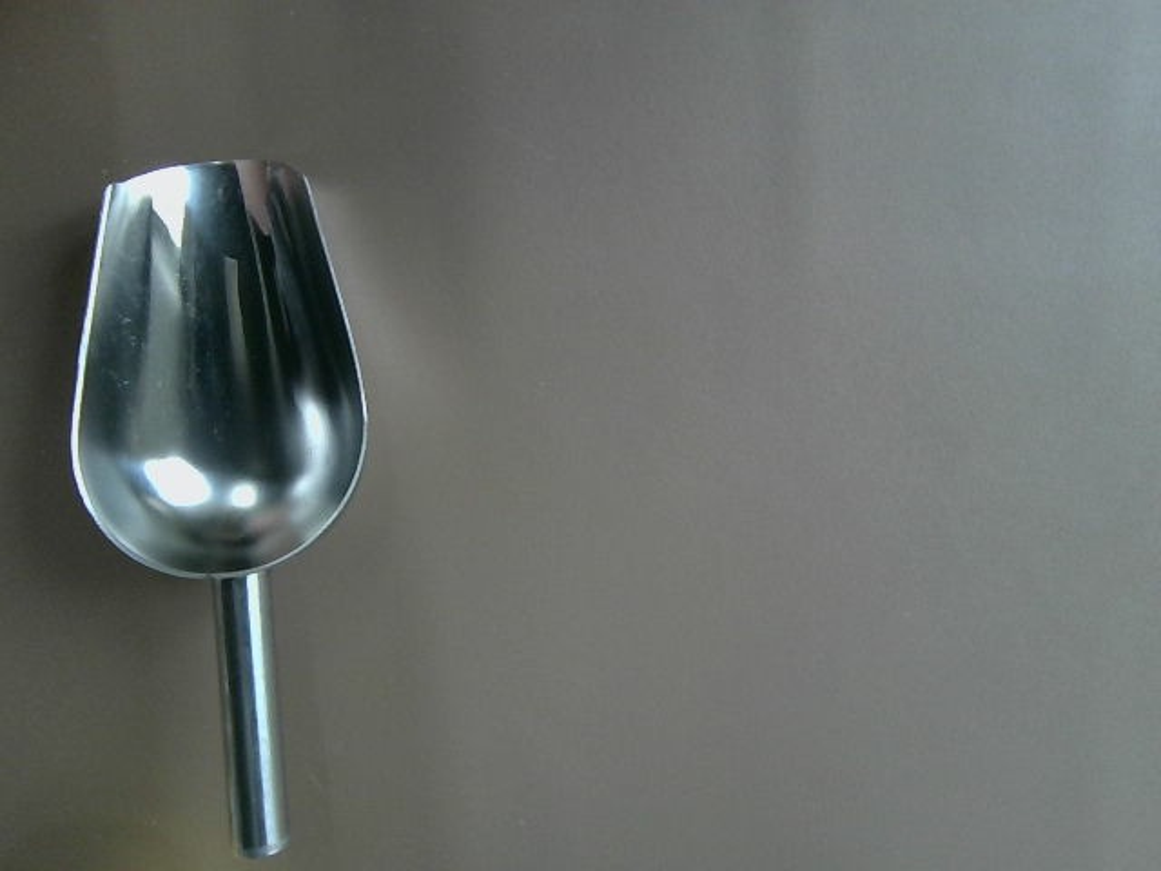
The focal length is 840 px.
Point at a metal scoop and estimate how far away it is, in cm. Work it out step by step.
Pixel: (220, 416)
Edges: (81, 489), (335, 518)
Size in pixels = √((335 − 81)² + (518 − 489)²) = 256 px
Real size ≈ 8.4 cm
Distance = focal length × real size / size in pixels = 840 × 8.4 / 256 = 27.6 cm
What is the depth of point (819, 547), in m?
0.336
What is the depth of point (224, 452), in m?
0.303
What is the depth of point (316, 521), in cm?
28.7
